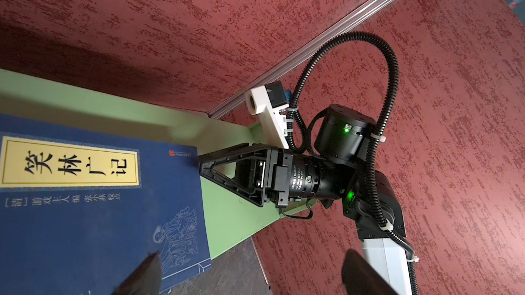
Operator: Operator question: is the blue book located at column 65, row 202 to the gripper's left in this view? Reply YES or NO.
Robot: YES
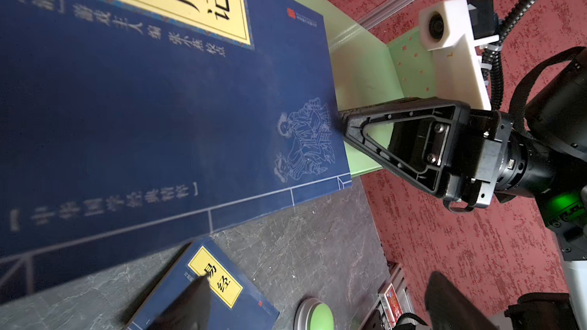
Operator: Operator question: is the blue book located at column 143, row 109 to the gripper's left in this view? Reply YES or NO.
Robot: YES
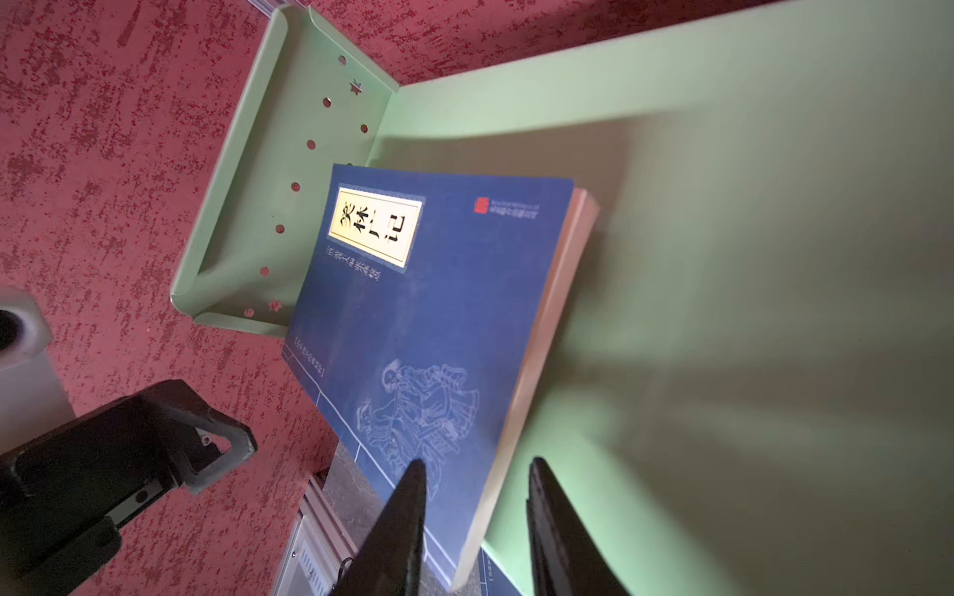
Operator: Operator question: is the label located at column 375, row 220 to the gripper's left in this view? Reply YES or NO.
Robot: YES
